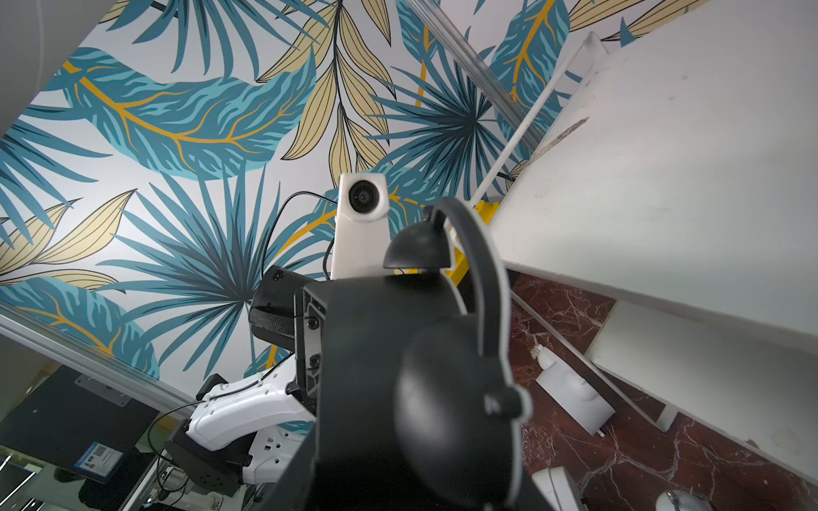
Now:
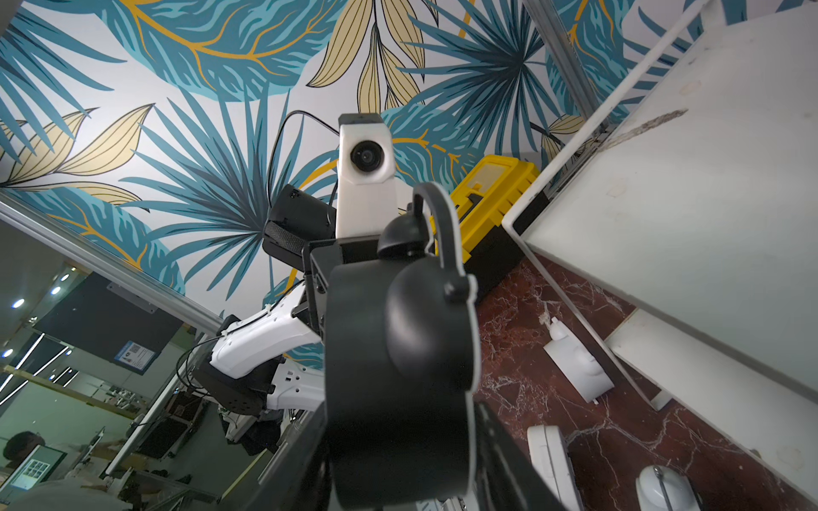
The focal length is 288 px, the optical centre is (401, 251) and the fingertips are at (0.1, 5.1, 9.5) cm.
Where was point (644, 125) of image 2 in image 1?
[559, 137]
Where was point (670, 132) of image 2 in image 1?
[580, 138]
